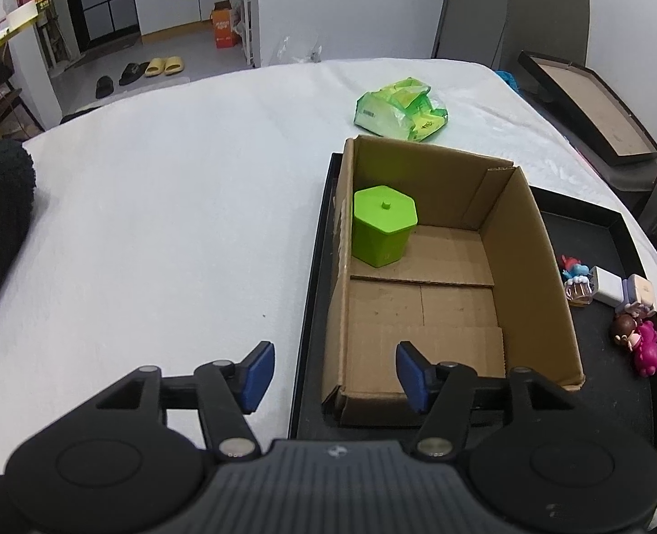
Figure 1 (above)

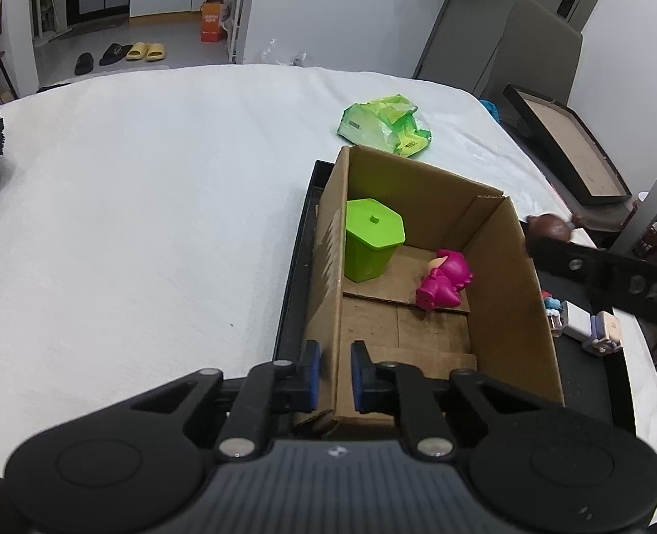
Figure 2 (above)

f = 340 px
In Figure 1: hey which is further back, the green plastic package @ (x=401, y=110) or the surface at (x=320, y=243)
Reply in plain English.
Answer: The green plastic package @ (x=401, y=110) is more distant.
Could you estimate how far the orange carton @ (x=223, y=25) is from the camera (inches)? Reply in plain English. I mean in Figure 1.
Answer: Depth: 60.2 inches.
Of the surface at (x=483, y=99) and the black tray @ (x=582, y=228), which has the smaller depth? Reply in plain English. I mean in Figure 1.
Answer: The black tray @ (x=582, y=228) is the nearer one.
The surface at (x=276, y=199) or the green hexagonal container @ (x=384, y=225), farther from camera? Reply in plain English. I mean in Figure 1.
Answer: The surface at (x=276, y=199) is deeper.
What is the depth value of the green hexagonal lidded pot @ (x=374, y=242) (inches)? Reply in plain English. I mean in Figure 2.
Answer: Close to 9.5 inches.
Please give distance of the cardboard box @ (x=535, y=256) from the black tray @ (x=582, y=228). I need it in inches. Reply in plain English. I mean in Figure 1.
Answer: About 8.6 inches.
